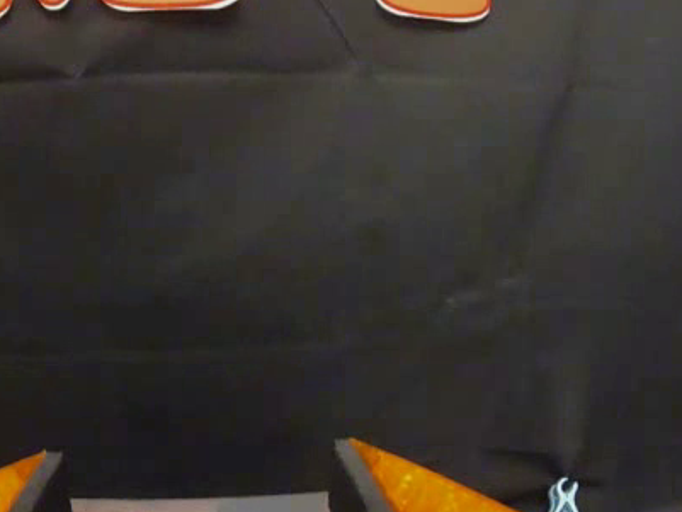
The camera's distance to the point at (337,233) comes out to 67cm.
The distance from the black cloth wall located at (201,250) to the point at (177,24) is 29cm.
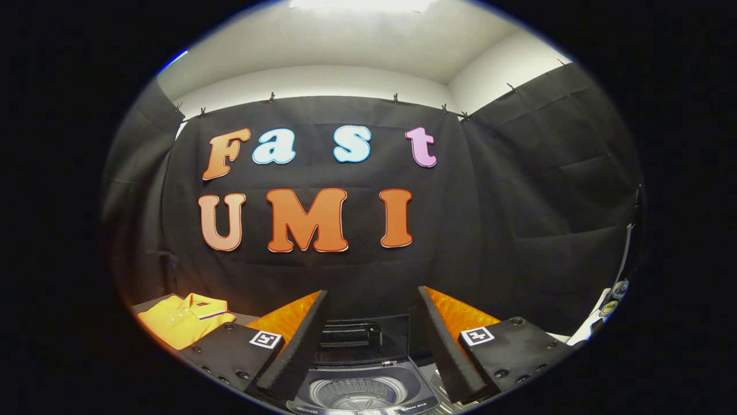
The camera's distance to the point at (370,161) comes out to 93cm.
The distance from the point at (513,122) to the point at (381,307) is 146cm.
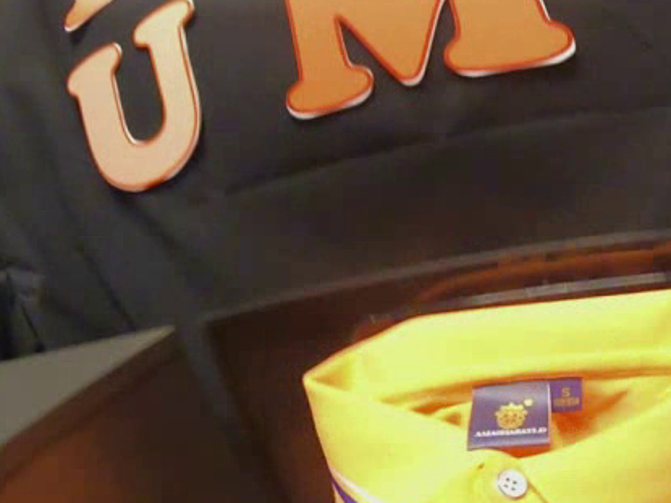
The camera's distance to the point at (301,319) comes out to 27cm.
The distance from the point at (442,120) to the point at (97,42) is 68cm.
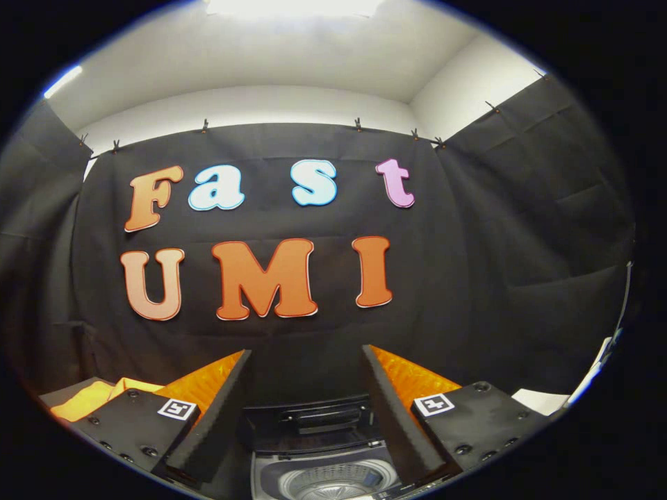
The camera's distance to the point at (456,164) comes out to 115cm.
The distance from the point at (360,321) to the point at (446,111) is 194cm.
